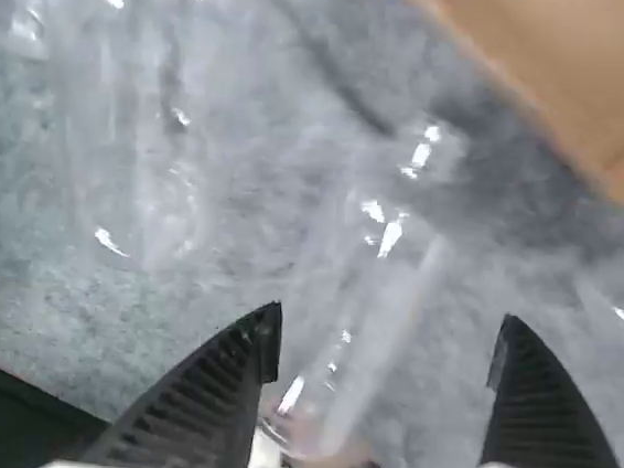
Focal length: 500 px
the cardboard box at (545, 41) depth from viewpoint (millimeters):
142
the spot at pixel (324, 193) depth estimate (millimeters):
166
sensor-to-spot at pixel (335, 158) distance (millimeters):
161
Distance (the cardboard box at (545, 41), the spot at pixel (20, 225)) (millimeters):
180
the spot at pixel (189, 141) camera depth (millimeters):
162
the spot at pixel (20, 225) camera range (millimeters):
178
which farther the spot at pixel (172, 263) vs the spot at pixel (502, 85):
spot at pixel (172, 263)
